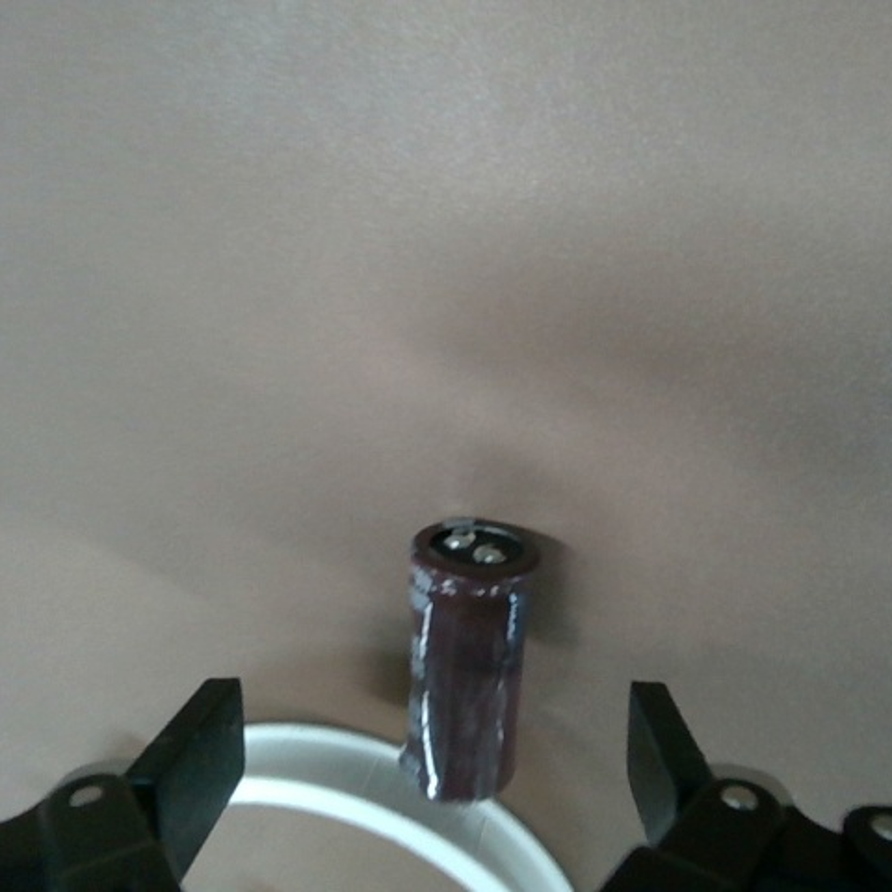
Q: Can the hand, opened 5.9 cm, get around the dark brown electrolytic capacitor at (471, 660)?
A: Yes.
Q: Need the dark brown electrolytic capacitor at (471, 660)'s length.
A: Roughly 6.7 cm.
Q: What is the depth value of the dark brown electrolytic capacitor at (471, 660)?
A: Roughly 16.0 cm.
